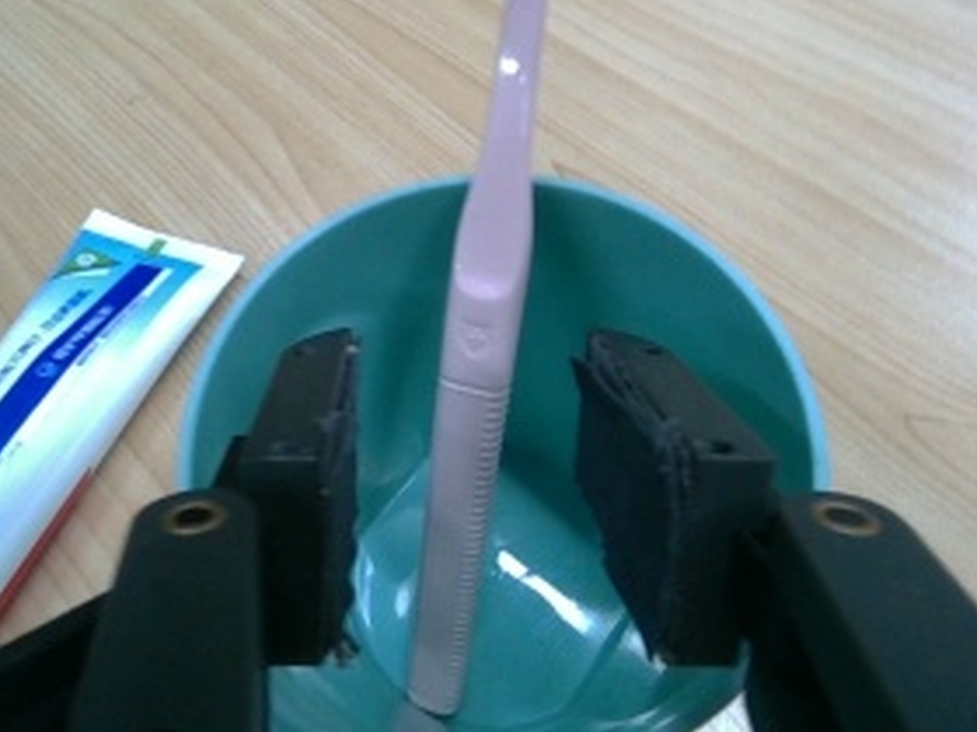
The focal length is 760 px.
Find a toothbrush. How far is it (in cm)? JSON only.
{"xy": [486, 367], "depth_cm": 12.4}
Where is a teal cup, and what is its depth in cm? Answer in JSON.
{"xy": [731, 332], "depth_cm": 11.5}
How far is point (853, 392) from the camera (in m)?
0.203
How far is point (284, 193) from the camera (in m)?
0.259
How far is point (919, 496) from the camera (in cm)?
18.8
